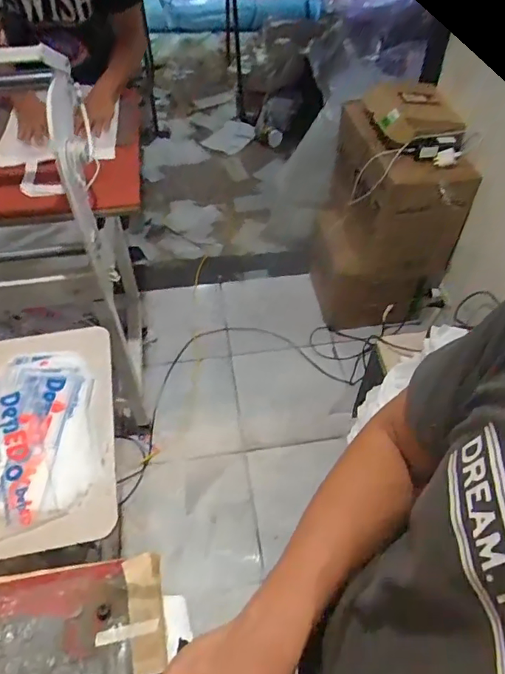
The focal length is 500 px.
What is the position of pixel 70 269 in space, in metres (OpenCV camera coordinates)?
(-0.397, -0.147, 1.094)

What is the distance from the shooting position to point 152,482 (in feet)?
5.035

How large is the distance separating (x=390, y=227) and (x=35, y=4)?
3.977ft

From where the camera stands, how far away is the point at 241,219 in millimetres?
2390

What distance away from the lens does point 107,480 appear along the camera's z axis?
775 mm

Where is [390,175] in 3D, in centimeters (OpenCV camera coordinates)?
(40.0, -46.8, 145.5)

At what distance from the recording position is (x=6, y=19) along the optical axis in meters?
1.593

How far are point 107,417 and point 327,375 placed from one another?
104.8 centimetres

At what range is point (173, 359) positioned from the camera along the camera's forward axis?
70.70 inches

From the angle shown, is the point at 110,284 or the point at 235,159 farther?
the point at 235,159

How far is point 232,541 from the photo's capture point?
1.398m

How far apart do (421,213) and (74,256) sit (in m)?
0.974

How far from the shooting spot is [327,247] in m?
1.929

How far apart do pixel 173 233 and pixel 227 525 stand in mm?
1367

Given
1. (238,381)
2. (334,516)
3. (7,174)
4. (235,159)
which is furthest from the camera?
(235,159)

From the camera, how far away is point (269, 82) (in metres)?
2.443

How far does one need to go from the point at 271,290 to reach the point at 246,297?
10.3 centimetres

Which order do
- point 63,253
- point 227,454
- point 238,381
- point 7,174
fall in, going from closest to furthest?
point 63,253
point 7,174
point 227,454
point 238,381

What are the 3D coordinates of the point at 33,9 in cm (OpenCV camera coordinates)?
(-64.5, -96.2, 147.6)

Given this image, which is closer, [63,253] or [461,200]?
[63,253]

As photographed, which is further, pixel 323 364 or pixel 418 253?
pixel 323 364

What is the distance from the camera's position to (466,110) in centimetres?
131.7

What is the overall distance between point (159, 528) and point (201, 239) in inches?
54.51
